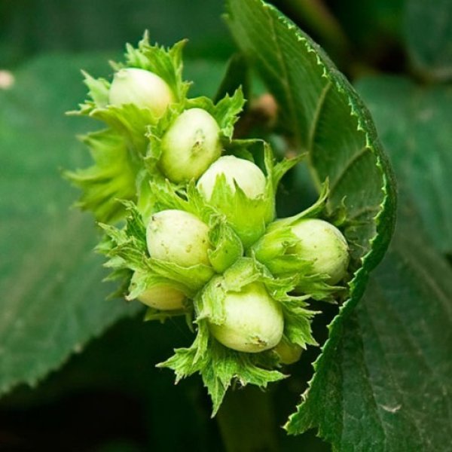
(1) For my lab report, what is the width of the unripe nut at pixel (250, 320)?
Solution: About 0.6 in
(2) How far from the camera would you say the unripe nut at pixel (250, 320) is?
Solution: About 12.4 in
